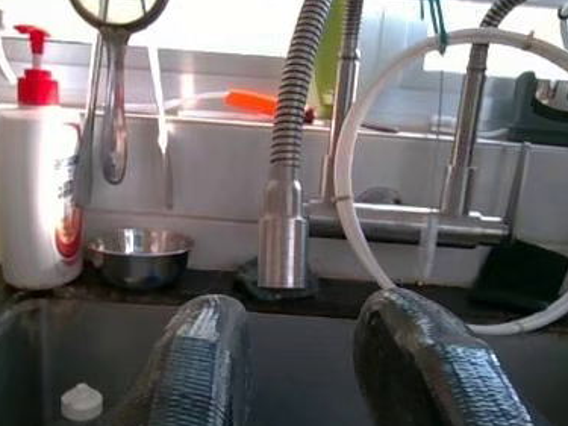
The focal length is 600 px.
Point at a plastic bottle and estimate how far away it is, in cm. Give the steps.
Position in the image: (37, 132)
Endpoints: (34, 27), (39, 288)
Apparent span = sqrt((39 - 34)^2 + (288 - 27)^2) = 261 px
True span: about 18.8 cm
Distance from the camera = focal length * true span / apparent span = 600 * 18.8 / 261 = 43.2 cm
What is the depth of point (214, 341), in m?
0.078
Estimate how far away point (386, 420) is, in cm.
8.8
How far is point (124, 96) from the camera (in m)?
0.478
